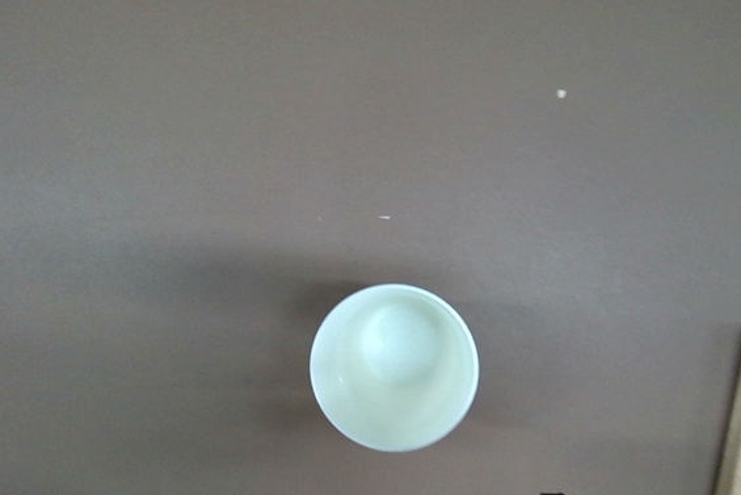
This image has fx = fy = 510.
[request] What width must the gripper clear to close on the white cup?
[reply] 7.7 cm
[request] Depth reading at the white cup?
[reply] 30.8 cm
